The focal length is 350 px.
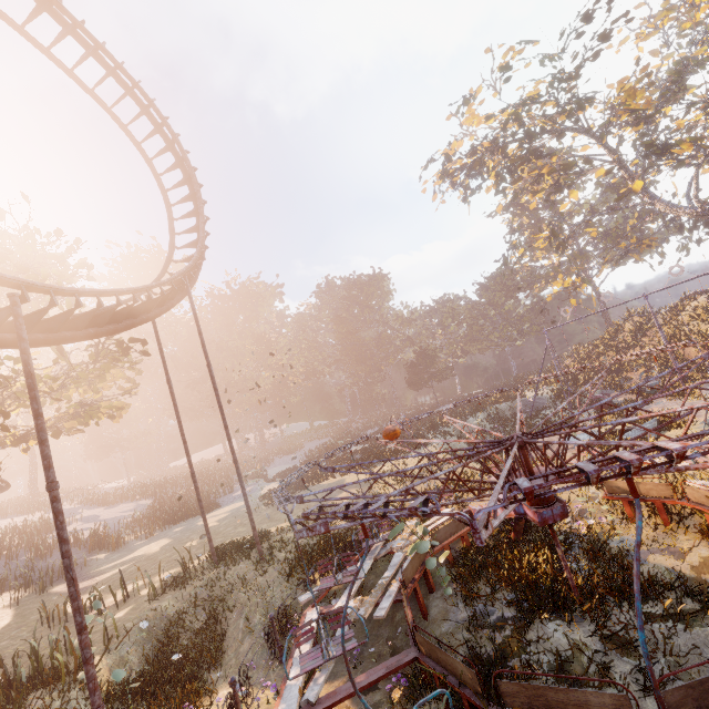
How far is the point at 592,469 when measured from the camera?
2729mm

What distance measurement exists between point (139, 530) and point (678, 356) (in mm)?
42107

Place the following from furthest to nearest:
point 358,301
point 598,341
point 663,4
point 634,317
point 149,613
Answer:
1. point 358,301
2. point 598,341
3. point 634,317
4. point 663,4
5. point 149,613

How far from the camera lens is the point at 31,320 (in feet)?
27.0

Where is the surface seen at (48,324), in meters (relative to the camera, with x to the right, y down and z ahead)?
(-7.84, -0.78, 9.08)

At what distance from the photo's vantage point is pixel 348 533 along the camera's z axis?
14117 mm

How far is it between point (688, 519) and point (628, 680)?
489 centimetres

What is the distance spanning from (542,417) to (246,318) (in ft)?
179

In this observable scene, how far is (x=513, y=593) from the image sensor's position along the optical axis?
7957mm

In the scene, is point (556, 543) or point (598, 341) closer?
point (556, 543)

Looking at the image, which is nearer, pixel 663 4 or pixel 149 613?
pixel 149 613

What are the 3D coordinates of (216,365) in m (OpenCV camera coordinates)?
(-23.14, 1.77, 59.47)

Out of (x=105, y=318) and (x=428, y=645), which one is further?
(x=105, y=318)

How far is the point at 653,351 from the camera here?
357 inches

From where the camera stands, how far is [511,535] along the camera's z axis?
10062mm

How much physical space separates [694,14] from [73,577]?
46257 mm

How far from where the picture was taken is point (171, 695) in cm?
877

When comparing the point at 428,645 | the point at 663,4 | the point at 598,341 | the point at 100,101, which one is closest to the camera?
the point at 428,645

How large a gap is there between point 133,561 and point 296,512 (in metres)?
9.44

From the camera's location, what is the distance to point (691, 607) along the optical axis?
607 centimetres

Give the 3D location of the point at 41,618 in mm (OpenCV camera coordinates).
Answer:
(-12477, 10533, 14133)

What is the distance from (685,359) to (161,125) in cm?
3555

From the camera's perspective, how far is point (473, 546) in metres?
10.4
